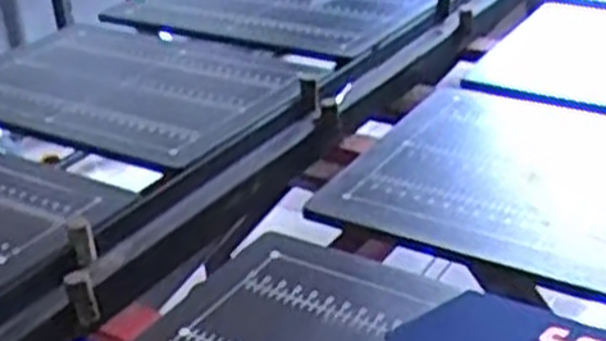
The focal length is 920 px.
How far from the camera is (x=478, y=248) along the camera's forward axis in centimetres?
101.7

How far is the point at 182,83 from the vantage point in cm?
141.0

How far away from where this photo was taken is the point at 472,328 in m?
0.89

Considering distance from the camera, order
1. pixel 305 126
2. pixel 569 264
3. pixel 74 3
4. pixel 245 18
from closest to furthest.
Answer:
pixel 569 264, pixel 305 126, pixel 245 18, pixel 74 3

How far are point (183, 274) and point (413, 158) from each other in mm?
688

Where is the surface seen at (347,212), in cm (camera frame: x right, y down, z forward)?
(5.2, 4.9, 107.7)

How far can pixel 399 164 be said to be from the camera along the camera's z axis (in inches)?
46.22

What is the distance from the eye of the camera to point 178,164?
4.008ft

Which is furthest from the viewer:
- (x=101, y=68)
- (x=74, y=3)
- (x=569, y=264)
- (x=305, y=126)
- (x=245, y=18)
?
(x=74, y=3)

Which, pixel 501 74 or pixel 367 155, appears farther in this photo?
pixel 501 74

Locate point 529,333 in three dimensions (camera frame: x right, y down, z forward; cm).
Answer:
(21.3, 15.4, 86.0)

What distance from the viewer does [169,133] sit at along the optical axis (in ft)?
4.24

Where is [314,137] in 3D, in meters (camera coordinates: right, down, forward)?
(0.016, -0.044, 1.261)

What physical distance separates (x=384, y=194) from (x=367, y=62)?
1.227 feet

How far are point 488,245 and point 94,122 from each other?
61.2cm

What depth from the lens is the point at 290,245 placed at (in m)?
1.03

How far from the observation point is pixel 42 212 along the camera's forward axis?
3.740 feet

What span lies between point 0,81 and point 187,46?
304 millimetres

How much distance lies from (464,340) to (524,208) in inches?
9.39

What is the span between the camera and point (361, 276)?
3.123 ft

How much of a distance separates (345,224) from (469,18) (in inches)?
24.91

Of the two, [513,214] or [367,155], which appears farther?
[367,155]

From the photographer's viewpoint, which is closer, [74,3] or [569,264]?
[569,264]
